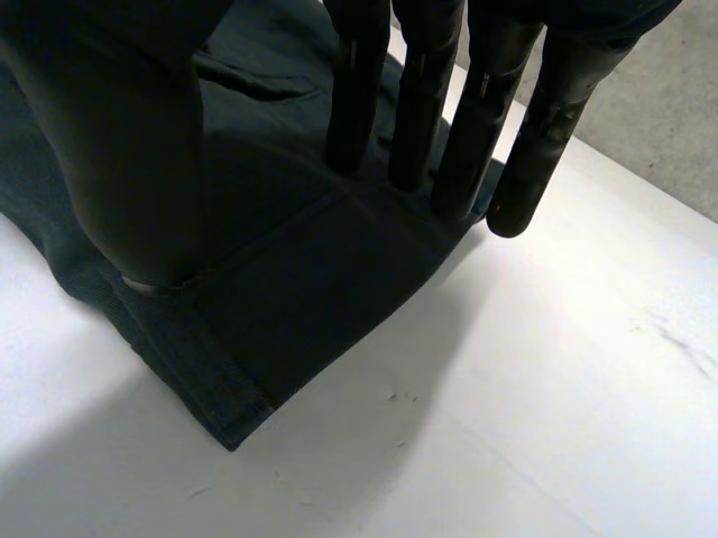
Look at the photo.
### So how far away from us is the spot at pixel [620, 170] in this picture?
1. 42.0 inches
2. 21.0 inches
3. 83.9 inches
2

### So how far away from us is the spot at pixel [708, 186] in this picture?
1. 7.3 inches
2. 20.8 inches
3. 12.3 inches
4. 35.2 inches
2

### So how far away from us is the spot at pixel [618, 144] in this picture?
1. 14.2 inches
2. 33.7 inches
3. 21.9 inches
3

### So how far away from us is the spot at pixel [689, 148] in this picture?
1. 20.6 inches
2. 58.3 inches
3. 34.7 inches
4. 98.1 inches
1

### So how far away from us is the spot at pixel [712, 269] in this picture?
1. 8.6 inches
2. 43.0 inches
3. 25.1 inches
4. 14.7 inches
4

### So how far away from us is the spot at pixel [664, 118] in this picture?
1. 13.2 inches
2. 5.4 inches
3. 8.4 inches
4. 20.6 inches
4

